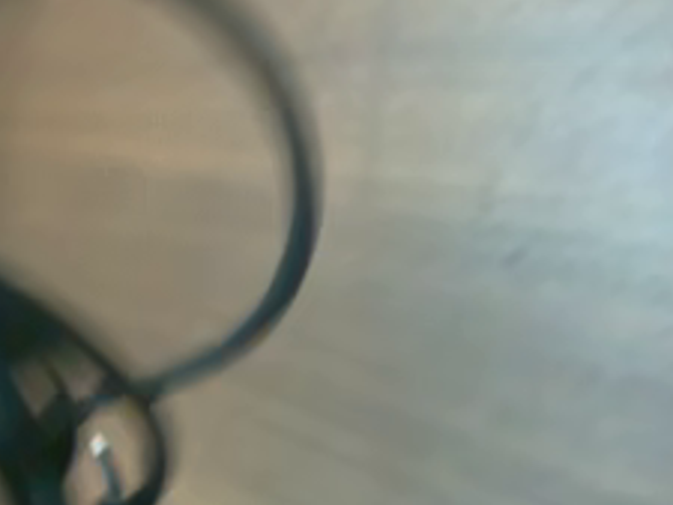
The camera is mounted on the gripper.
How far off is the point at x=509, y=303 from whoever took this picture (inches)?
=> Estimated at 11.4 inches.
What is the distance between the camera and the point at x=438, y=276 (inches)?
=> Around 12.4 inches.
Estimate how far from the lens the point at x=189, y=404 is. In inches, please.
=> Roughly 16.7 inches.
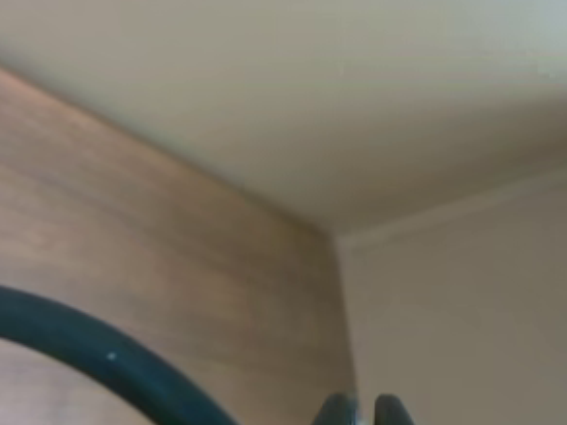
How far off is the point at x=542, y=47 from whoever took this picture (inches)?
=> Estimated at 26.2 inches.
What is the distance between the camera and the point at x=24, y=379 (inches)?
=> Around 21.3 inches.
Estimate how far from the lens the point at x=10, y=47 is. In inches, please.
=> Roughly 24.0 inches.
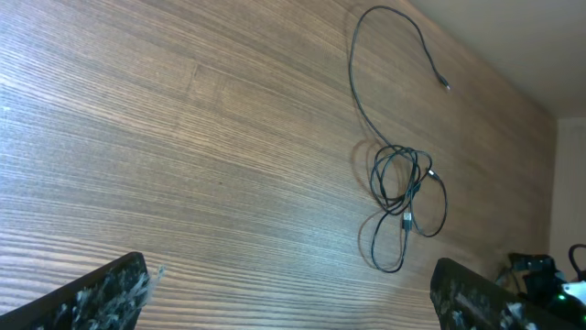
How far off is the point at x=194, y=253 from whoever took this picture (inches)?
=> Estimated at 13.5 inches.
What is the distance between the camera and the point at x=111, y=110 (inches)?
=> Around 12.2 inches.
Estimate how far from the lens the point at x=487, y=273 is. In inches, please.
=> Roughly 25.0 inches.
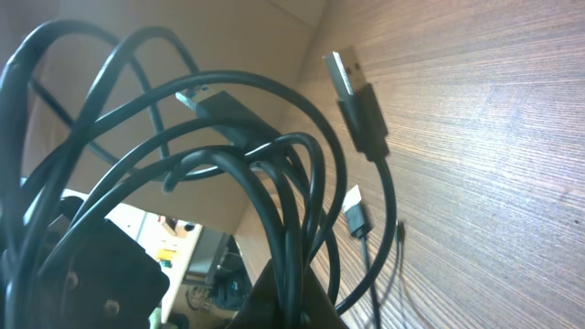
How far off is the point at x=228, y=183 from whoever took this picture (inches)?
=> Estimated at 35.0 inches.
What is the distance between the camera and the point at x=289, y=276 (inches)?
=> Around 2.9 inches.
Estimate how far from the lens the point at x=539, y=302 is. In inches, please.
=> Roughly 9.1 inches.
